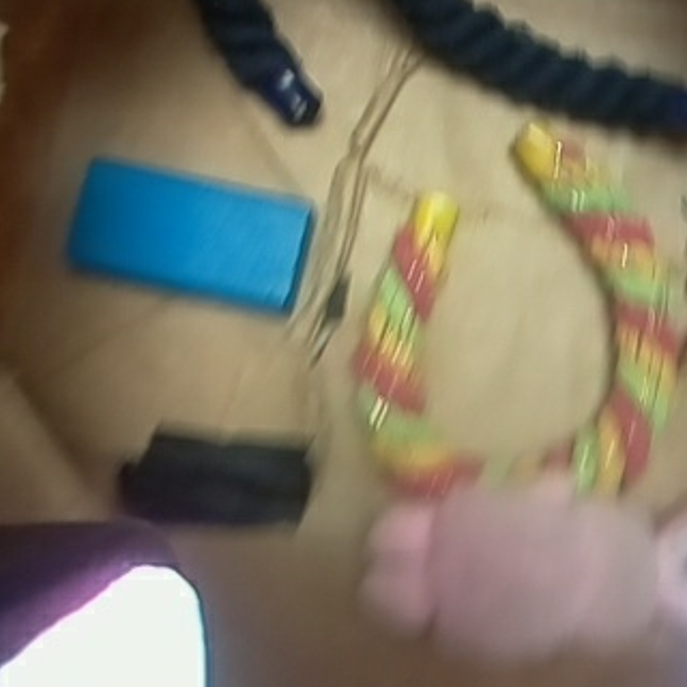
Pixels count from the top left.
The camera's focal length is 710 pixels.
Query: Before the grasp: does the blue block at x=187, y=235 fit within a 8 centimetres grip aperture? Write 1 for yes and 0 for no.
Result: 1
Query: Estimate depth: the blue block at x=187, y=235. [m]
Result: 0.191
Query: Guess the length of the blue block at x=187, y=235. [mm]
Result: 63
